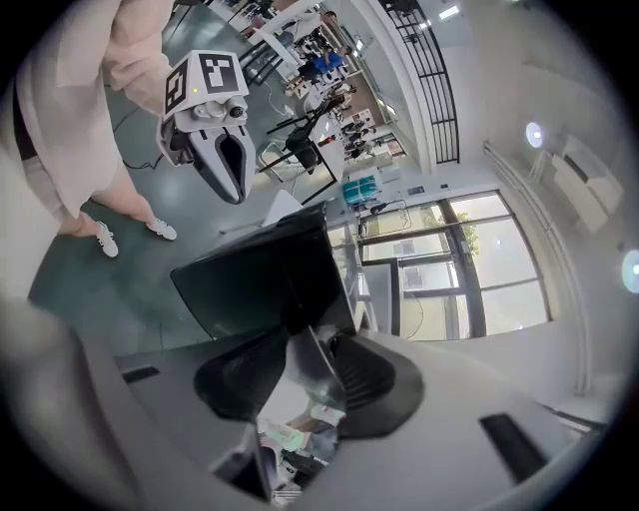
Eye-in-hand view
If I drew a straight line from the spot at (183, 187) to the spot at (365, 193), how long would it be?
A. 47.3 feet
B. 12.8 feet
C. 24.6 feet
D. 90.9 feet
B
Find the distance between the spot at (393, 237) and the spot at (430, 287).
A. 5.3 feet
B. 20.0 feet
C. 2.7 feet
D. 10.3 feet
A
Work out how far the spot at (393, 237) is from the camera's viewpoint.
A. 23.1 feet
B. 12.4 feet
B
does the spot at (365, 193) sit further than 6 feet away from the lens
A. Yes
B. No
A
Is the spot at (430, 287) at less than 5 feet from the camera?
A. No
B. Yes
A
